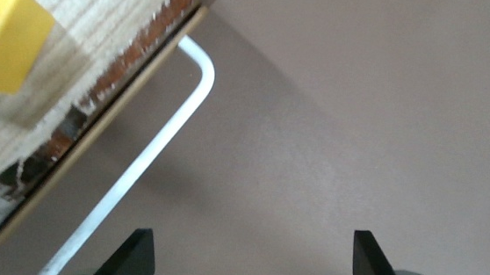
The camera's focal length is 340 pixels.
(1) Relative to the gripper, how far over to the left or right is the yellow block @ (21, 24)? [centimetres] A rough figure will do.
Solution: 11cm left
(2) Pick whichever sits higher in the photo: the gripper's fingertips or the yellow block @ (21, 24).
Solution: the yellow block @ (21, 24)
